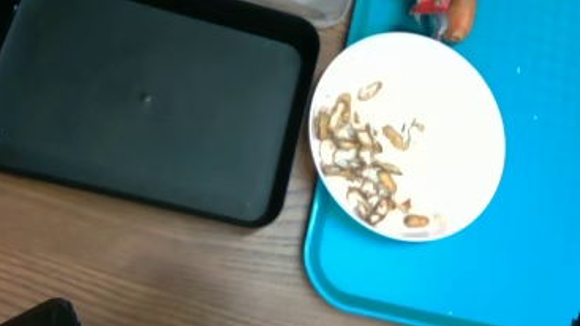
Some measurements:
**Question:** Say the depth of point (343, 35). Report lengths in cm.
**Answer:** It's about 48.6 centimetres away.

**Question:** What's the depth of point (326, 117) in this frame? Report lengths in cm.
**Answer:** The depth is 44.1 centimetres.

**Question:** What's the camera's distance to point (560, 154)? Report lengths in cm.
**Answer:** Its depth is about 48.7 centimetres.

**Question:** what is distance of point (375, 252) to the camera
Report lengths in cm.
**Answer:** Close to 44.8 centimetres.

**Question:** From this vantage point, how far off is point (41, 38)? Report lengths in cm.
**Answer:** Looks like 45.0 centimetres.

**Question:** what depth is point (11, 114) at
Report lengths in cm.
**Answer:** Approximately 43.5 centimetres.

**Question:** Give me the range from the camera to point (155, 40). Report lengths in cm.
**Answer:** 46.1 centimetres.

